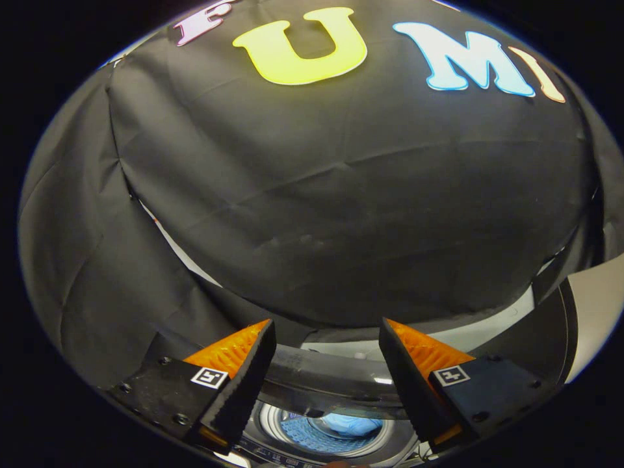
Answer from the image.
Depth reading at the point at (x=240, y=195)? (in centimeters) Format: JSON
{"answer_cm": 55.7}

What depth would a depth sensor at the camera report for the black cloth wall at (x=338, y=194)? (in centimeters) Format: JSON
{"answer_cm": 55.1}

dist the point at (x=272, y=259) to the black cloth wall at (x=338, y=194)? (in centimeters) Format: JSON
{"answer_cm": 31.7}

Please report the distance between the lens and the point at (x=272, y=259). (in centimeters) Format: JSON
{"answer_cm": 67.9}

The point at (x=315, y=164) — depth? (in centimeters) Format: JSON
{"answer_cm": 50.6}

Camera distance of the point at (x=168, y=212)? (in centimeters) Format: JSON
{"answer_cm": 54.6}

